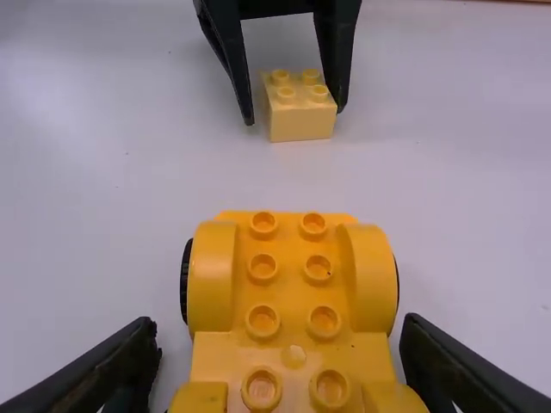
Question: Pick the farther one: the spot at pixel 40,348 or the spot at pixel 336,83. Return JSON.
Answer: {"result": "spot at pixel 336,83"}

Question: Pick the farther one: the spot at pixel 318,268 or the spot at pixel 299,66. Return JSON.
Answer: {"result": "spot at pixel 299,66"}

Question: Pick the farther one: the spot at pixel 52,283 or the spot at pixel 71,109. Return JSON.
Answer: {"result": "spot at pixel 71,109"}

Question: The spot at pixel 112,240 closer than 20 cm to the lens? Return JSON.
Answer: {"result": true}

